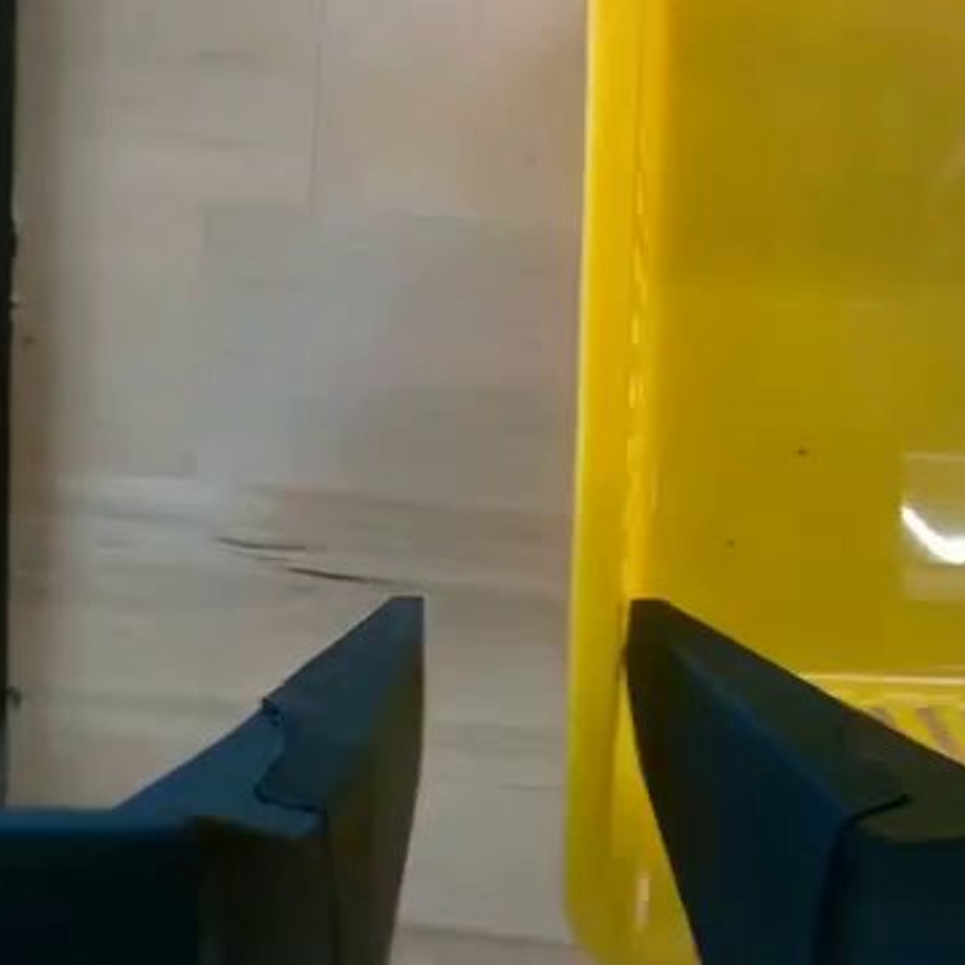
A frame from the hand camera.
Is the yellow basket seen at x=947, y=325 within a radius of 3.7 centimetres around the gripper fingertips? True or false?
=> false
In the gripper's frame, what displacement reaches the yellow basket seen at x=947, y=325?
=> 6.6 centimetres right, 3.3 centimetres up, 4.1 centimetres forward
